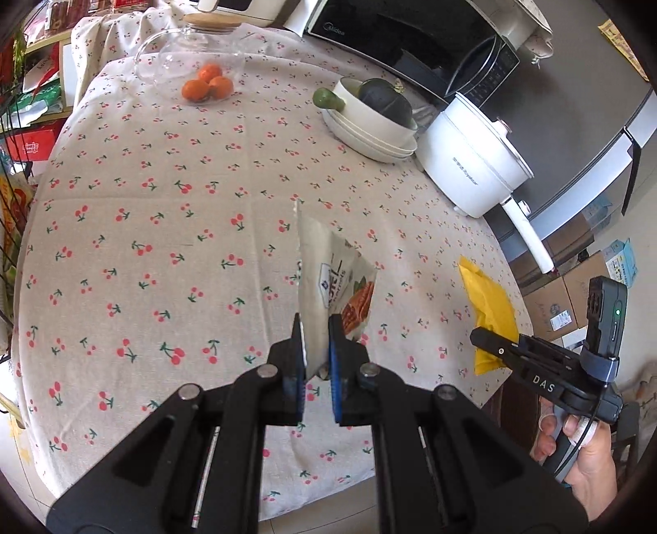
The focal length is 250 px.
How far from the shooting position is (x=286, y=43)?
13.12 inches

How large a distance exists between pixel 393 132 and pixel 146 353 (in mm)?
378

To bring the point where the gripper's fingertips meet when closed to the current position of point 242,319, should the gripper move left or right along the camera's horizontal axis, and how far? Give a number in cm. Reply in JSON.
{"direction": "left", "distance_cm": 5.6}

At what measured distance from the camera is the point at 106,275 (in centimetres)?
14.1

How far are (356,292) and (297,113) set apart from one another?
0.340 meters

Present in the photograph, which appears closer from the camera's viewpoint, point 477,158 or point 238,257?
point 238,257

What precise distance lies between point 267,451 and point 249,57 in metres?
0.531

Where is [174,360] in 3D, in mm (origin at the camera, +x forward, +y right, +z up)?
(141, -97, -69)

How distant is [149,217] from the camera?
0.179m

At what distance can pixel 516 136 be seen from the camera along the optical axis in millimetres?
493

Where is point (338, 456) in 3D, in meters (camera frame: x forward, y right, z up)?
(0.145, 0.016, -0.147)

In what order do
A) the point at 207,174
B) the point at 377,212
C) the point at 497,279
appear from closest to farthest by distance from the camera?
the point at 207,174 → the point at 377,212 → the point at 497,279

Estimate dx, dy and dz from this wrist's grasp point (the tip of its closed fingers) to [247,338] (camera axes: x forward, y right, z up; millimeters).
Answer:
(42, -51, -23)

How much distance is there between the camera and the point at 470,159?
1.171 ft

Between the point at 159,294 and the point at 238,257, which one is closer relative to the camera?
the point at 159,294

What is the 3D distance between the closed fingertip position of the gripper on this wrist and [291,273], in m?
0.092

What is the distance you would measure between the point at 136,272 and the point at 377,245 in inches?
9.61

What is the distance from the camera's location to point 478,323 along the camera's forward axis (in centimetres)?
20.6

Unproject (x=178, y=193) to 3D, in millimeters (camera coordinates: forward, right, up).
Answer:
(203, -129, 60)

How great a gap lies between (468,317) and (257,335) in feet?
0.878

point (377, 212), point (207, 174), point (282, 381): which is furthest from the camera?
point (377, 212)

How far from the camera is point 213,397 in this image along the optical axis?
0.064m

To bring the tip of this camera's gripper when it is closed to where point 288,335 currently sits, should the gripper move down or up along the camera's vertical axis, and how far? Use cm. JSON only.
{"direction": "down", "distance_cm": 2.4}

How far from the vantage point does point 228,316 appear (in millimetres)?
175

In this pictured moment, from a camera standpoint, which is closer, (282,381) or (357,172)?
(282,381)

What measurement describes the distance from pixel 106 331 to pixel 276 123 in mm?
323

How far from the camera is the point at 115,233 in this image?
158 mm
